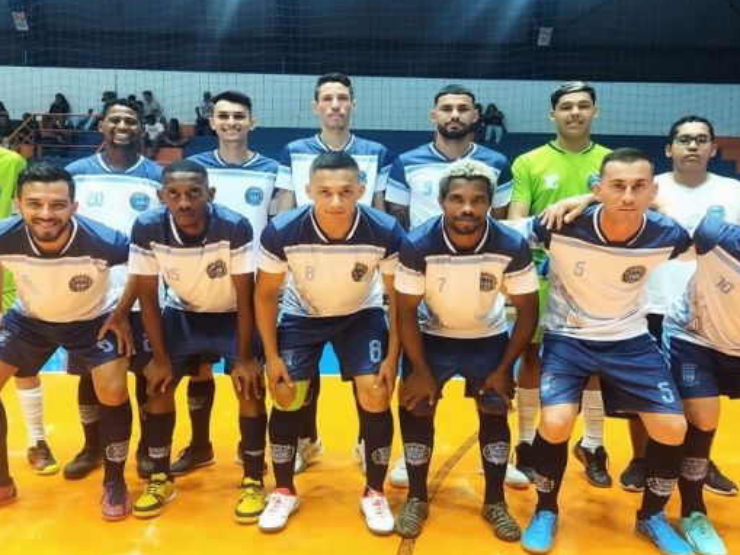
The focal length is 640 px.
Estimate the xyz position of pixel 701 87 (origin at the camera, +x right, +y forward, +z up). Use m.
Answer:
(8.32, 16.14, 4.77)

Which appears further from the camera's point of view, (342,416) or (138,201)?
(342,416)

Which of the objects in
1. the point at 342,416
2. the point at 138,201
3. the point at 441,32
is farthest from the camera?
the point at 441,32

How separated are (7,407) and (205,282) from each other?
274 cm

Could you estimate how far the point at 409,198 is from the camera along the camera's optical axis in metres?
3.74

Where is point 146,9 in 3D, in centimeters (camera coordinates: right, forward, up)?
(-542, 1551, 650)

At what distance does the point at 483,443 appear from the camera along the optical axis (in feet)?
10.2

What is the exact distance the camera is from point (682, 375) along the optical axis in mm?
3062

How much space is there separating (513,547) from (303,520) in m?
1.00

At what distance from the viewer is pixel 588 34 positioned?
16108 millimetres

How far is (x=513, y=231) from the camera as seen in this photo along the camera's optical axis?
299 centimetres

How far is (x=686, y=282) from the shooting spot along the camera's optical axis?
3512 millimetres

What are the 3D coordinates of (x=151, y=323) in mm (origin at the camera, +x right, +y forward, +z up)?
(-1073, 3155, -225)

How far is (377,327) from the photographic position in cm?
322

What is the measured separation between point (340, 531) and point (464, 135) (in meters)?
2.20

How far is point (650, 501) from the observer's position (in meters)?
2.98

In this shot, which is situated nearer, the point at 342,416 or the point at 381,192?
the point at 381,192

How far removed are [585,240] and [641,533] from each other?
1.39m

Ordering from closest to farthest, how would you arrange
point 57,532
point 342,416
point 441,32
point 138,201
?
1. point 57,532
2. point 138,201
3. point 342,416
4. point 441,32

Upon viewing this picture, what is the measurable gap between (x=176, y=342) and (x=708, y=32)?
1719 cm

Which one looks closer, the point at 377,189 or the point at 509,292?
the point at 509,292

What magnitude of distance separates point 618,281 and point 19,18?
16610 mm

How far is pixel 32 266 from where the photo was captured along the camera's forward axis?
311cm
